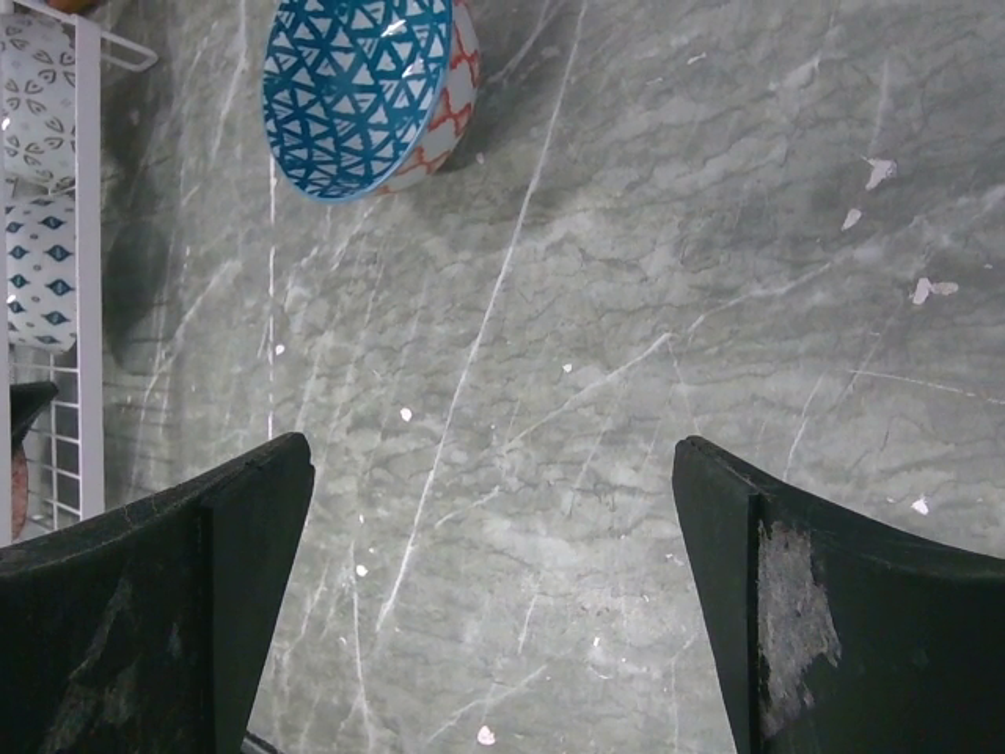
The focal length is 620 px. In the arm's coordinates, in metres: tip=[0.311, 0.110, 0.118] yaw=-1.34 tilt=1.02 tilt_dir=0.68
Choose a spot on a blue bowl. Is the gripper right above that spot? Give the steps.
Blue bowl: pixel (357, 69)
Spot straight below the gripper: (671, 415)
Error right in the image ≈ -0.150 m
Error up in the image ≈ 0.165 m
Image right, in the arm's axes = (cos(yaw), sin(yaw)) = (cos(-1.34), sin(-1.34)) = (0.229, -0.973)
Image up, in the arm's axes = (-sin(yaw), cos(yaw)) = (0.973, 0.229)
Move = error right * image right + error up * image up = -0.150 * (0.229, -0.973) + 0.165 * (0.973, 0.229) = (0.126, 0.184) m
Goal = tip + move = (0.311, 0.110) + (0.126, 0.184) = (0.437, 0.294) m
Length of the move = sqrt(0.126^2 + 0.184^2) = 0.223 m
Lined up (within 0.02 m)? 0.223 >= 0.02, so no
